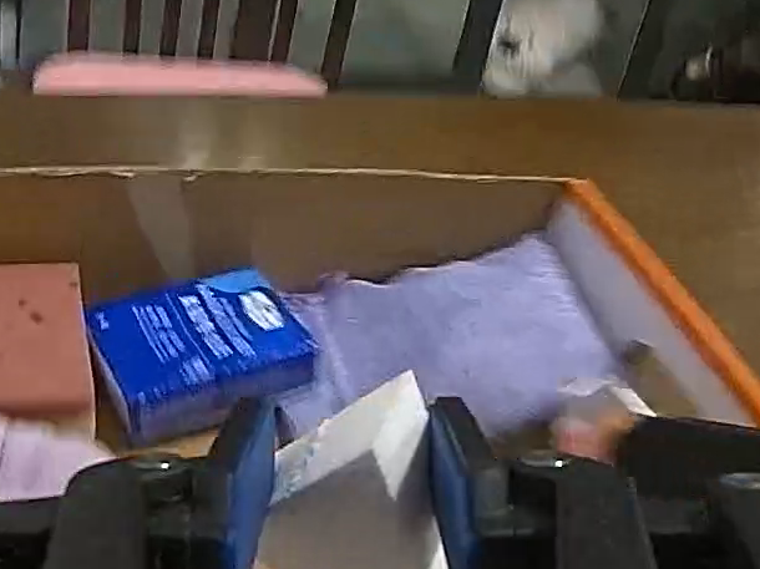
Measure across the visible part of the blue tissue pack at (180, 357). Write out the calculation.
Real span: about 7.5 cm
Edge pixels: (102, 380), (303, 322)
Apparent span = sqrt((303 - 102)^2 + (380 - 322)^2) = 209 px
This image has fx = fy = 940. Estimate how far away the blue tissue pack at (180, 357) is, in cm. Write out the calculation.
Depth = focal length * real span / apparent span = 940 * 7.5 / 209 = 33.7 cm
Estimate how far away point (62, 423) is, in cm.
28.1
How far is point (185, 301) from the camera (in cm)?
33.6
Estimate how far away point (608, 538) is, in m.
0.09
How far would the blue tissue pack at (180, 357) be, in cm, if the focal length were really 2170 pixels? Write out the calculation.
Depth = focal length * real span / apparent span = 2170 * 7.5 / 209 = 77.9 cm
